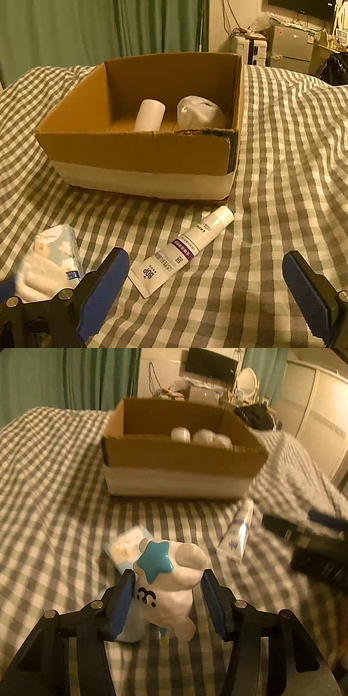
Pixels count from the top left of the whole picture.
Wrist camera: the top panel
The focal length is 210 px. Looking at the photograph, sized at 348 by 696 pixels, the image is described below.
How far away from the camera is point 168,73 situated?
30.1cm

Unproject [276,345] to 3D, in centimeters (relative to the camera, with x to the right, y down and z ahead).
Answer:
(4.8, 8.6, 7.2)

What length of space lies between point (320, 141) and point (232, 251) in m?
0.188

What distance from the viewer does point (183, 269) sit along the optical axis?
17.1 cm

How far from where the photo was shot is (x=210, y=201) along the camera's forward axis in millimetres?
220

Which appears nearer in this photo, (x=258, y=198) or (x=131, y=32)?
(x=258, y=198)

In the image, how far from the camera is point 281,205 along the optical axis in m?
0.184

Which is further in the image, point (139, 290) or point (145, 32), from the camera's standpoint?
point (145, 32)

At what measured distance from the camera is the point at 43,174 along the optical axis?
11.30 inches

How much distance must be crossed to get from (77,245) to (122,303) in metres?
0.093

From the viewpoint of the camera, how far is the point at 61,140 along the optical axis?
0.619 ft

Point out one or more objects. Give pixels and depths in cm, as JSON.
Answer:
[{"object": "checked bedspread", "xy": [344, 185], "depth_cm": 16.3}, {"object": "cardboard box", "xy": [145, 158], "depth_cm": 18.3}, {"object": "white tube", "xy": [181, 252], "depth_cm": 17.6}, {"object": "white bottle", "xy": [149, 114], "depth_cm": 25.3}]

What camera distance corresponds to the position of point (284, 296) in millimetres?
100

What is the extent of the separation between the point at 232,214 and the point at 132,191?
4.29 inches

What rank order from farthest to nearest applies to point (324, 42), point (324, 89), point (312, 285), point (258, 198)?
point (324, 42) → point (324, 89) → point (258, 198) → point (312, 285)

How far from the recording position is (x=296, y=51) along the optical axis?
1398 millimetres

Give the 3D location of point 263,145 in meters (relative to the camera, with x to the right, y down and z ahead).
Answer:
(0.120, -0.040, 0.269)

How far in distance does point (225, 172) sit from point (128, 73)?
23.9 centimetres
